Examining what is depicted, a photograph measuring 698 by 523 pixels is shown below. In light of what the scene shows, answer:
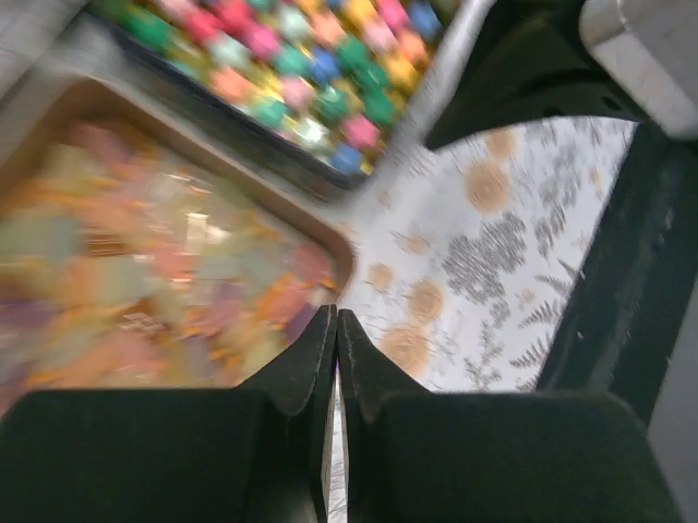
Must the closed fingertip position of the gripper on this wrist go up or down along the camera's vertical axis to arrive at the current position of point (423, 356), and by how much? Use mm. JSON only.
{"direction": "down", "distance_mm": 49}

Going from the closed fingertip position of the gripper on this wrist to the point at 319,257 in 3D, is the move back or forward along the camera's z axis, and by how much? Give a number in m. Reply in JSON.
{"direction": "forward", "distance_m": 0.137}

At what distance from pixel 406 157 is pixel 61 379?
10.50 inches

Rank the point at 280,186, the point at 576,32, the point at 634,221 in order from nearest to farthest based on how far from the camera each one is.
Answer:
the point at 576,32 → the point at 280,186 → the point at 634,221

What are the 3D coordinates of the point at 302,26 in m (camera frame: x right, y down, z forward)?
(-0.026, -0.162, 0.288)

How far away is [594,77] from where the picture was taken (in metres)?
0.141

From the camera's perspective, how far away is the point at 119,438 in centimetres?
3.1

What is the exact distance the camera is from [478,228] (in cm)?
33.3

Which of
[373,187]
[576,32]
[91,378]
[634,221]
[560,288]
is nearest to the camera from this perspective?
[576,32]

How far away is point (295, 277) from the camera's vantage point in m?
0.280

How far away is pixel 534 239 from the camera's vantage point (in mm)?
347

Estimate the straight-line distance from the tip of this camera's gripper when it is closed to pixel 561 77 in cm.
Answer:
11.7

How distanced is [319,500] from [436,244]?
0.879ft

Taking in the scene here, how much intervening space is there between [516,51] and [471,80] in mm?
36

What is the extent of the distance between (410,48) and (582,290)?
241 mm

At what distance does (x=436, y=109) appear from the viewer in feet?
1.087

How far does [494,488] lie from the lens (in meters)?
0.029

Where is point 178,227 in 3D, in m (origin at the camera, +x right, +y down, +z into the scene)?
(-0.103, -0.024, 0.271)

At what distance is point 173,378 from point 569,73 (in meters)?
0.248

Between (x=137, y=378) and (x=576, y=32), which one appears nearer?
(x=576, y=32)

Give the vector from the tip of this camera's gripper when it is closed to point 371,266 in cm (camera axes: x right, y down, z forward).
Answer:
(2.3, -1.7, 15.7)

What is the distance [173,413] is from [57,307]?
0.265m

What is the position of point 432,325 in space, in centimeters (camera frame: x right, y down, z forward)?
(6.8, 4.4, 31.6)

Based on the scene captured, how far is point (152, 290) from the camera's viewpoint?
0.263 metres

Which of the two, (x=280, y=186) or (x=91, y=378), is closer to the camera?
(x=91, y=378)

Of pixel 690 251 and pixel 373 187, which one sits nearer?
pixel 373 187

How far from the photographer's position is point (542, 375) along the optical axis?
340 millimetres
